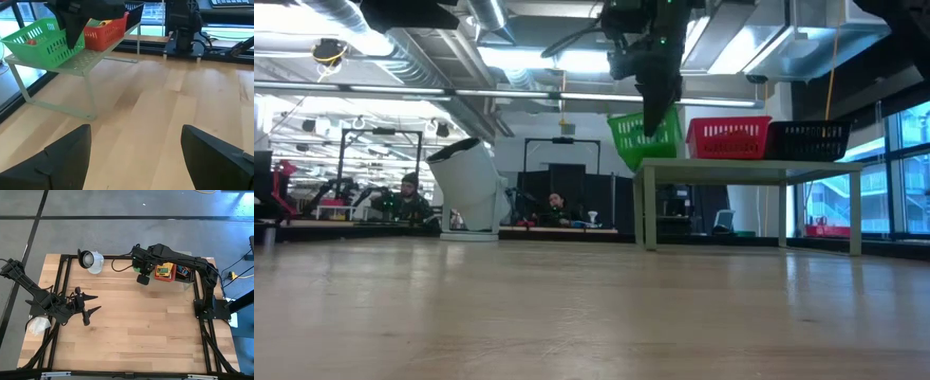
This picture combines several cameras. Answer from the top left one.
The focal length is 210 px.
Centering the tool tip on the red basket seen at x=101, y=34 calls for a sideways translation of 43 mm left.
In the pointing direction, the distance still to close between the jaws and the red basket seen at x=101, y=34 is 353 mm.
